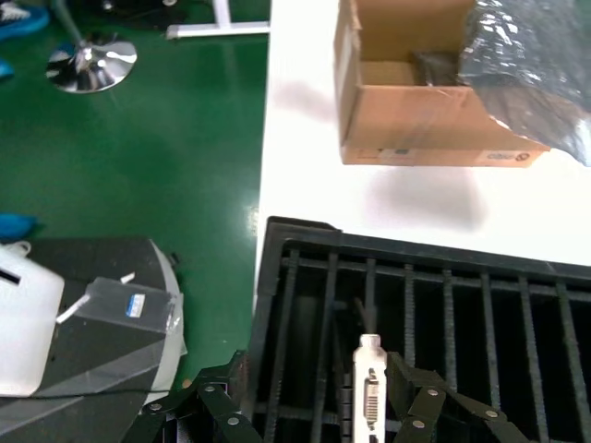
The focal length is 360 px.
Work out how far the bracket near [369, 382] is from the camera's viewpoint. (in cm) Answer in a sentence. The bracket near [369, 382] lies at roughly 21.4 centimetres from the camera.
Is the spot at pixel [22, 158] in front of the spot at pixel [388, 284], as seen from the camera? no
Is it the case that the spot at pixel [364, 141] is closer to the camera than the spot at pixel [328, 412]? no
